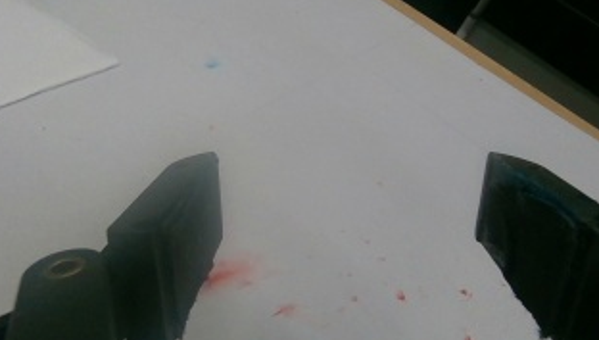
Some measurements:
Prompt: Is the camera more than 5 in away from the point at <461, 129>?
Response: yes

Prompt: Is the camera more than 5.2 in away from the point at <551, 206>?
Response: no

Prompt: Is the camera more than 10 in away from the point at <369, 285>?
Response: no

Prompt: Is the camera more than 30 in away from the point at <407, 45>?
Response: no

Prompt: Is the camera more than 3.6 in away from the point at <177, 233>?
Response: no

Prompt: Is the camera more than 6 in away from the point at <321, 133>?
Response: yes

